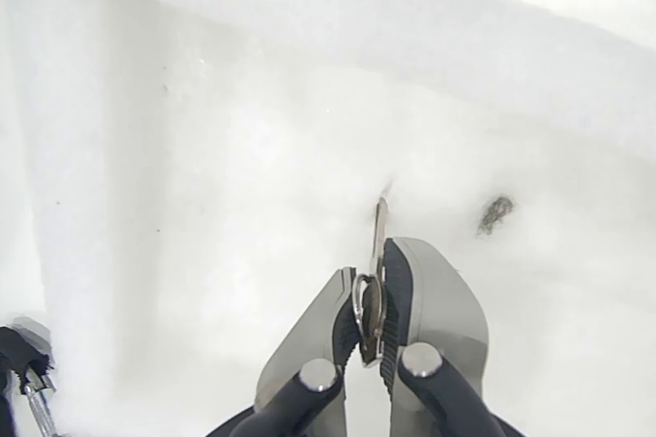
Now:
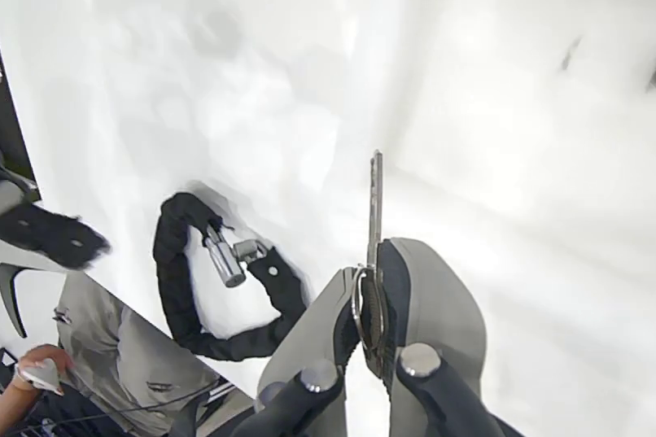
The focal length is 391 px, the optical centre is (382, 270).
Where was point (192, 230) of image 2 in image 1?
[11, 372]
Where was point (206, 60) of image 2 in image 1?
[31, 184]
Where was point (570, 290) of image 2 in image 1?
hidden
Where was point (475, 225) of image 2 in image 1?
hidden
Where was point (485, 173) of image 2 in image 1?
hidden
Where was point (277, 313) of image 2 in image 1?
out of view
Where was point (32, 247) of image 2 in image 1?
out of view
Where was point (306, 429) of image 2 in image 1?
on the gripper
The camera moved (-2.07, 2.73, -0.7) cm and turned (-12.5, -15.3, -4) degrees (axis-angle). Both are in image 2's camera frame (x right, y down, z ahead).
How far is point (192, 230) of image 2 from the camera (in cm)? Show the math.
Same point in image 1: (11, 372)
Lens distortion: too large to triangulate
Estimated depth ≈ 38.2 cm
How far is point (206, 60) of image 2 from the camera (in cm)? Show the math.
Same point in image 1: (31, 184)
Lens distortion: too large to triangulate
Estimated depth ≈ 26.9 cm
